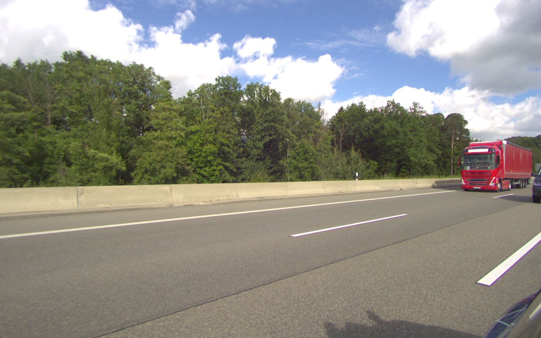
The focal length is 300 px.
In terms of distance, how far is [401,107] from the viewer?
62.9 m

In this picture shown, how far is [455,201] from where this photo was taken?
52.1 ft

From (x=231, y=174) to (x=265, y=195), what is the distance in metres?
40.0

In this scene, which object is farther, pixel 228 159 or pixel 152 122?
pixel 228 159

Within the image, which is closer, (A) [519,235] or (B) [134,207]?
(A) [519,235]

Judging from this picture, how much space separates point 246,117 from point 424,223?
66.0 meters

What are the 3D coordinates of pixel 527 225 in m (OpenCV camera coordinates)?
(7.28, 1.54, 8.84)

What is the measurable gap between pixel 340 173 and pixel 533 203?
4867cm

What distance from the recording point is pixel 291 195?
55.5ft

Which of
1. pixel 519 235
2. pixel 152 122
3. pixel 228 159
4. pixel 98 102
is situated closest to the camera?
pixel 519 235

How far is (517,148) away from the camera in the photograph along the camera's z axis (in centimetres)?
2810

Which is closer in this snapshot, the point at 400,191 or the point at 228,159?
the point at 400,191

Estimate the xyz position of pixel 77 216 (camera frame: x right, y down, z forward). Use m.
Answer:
(-6.09, 1.43, 9.41)

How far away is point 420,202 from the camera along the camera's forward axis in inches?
597

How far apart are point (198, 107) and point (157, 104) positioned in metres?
7.52

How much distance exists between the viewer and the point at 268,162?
2688 inches

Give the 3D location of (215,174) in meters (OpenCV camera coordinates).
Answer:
(-8.66, 0.83, 47.41)

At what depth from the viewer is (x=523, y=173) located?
29780mm

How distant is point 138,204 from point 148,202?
0.41 m

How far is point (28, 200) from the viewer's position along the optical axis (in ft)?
31.7

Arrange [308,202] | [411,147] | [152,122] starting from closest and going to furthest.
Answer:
[308,202], [152,122], [411,147]

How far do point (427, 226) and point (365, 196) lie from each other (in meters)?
9.60

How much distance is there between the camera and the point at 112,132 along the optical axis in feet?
131
